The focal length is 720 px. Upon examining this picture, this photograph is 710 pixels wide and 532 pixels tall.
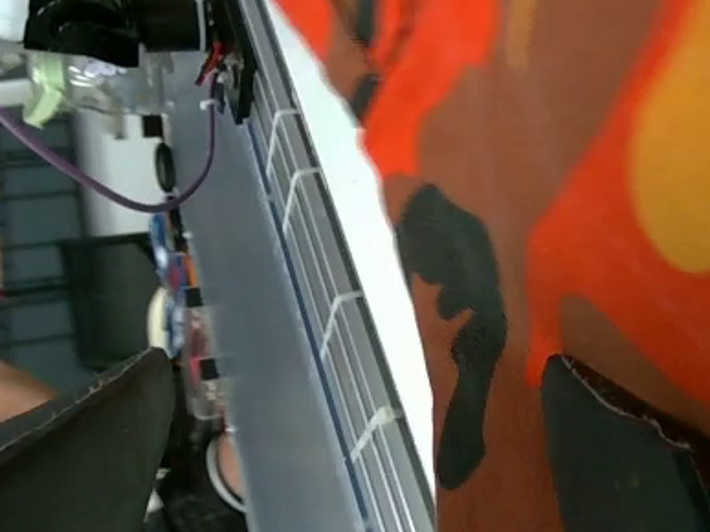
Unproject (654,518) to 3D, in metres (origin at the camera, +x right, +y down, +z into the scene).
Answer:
(0.038, 0.032, 0.089)

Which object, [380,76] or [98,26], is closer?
[380,76]

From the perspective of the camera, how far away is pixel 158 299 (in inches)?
70.18

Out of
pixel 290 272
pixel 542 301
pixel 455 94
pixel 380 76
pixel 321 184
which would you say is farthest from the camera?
pixel 290 272

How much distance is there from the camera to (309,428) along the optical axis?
0.515 metres

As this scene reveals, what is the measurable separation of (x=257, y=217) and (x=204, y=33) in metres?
0.151

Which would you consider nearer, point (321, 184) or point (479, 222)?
point (479, 222)

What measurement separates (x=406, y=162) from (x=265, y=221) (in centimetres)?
38.3

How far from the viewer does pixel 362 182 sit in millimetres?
342

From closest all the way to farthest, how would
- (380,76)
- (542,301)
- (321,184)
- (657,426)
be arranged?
1. (657,426)
2. (542,301)
3. (380,76)
4. (321,184)

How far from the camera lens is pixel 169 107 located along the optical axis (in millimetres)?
1055

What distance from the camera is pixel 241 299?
724 millimetres

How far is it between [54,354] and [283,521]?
2230 mm

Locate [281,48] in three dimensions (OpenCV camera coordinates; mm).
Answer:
(-45, -134, 452)

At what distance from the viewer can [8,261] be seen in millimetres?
2715

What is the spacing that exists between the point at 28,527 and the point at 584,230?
97 millimetres

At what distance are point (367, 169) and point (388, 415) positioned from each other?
123mm

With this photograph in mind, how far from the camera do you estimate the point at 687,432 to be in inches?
4.35

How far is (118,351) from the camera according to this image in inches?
85.78

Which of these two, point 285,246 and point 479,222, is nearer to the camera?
point 479,222

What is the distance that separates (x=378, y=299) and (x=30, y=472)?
0.255m

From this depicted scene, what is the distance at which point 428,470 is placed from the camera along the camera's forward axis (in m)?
0.306

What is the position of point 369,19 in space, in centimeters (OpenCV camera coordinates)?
(0.4, -6.5, 19.1)
